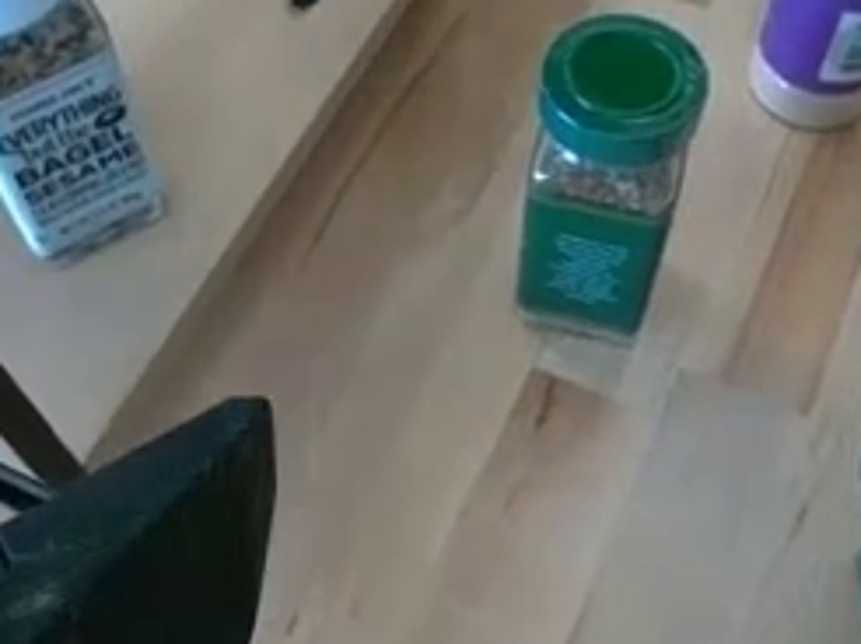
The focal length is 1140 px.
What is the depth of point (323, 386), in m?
0.369
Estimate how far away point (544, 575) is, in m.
0.335
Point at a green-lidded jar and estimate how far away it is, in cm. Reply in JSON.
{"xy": [621, 78], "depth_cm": 29.9}
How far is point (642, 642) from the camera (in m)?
0.324
